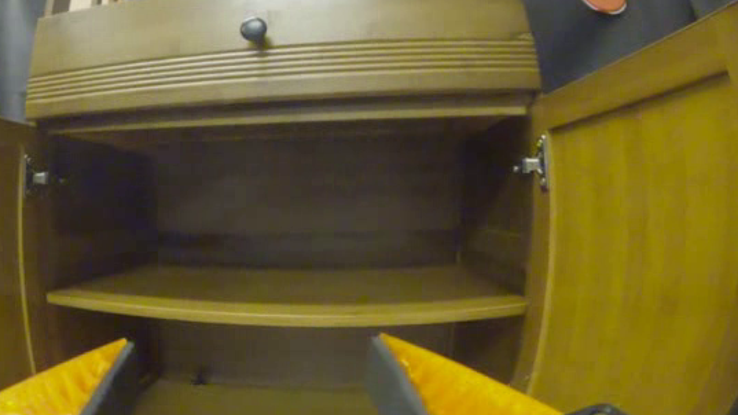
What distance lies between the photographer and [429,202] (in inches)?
31.36

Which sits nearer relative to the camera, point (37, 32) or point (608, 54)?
point (37, 32)

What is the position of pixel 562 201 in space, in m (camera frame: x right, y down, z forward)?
(0.182, -0.002, 0.384)

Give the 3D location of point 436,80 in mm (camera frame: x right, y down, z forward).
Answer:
(69, -133, 401)

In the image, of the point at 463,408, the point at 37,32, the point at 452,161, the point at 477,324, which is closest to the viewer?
the point at 463,408

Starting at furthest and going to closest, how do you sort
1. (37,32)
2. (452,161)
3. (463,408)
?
(452,161) → (37,32) → (463,408)

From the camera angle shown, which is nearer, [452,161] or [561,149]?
[561,149]

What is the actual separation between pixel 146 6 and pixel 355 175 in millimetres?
491

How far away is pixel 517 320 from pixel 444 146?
0.416 metres

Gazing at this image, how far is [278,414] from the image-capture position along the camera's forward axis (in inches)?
27.32

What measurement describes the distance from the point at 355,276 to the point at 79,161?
1.411 ft

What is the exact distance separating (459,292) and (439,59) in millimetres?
305

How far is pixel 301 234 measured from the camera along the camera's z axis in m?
0.783

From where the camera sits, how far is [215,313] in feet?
1.346

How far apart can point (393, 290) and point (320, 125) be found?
9.76 inches

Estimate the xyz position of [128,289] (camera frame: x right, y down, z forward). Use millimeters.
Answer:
(-287, 122, 474)

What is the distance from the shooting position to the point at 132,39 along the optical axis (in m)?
0.372

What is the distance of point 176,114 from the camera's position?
0.390 metres

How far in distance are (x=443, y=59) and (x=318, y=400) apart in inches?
27.37

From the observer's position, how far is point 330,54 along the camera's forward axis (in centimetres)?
39.4

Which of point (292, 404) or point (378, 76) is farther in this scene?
point (292, 404)

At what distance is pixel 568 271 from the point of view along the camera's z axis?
37.4 centimetres

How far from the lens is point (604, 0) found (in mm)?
843
